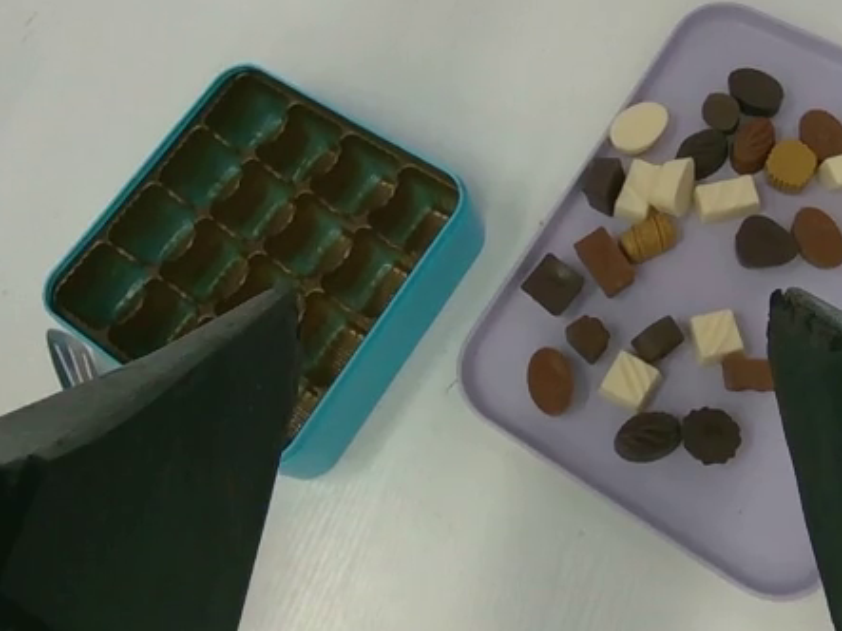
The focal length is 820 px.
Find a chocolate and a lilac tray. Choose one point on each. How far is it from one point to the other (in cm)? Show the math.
Chocolate: pixel (652, 432), depth ≈ 42.5 cm
Lilac tray: pixel (725, 508), depth ≈ 41.7 cm
Gap in the image plane ≈ 5.2 cm
Depth gap = 42.5 − 41.7 = 0.8 cm
Total distance = √(gap in the image plane² + depth gap²) = √(5.2² + 0.8²) = 5.3 cm
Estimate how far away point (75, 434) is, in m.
0.08
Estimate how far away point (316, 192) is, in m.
0.47
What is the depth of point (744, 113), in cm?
49.7
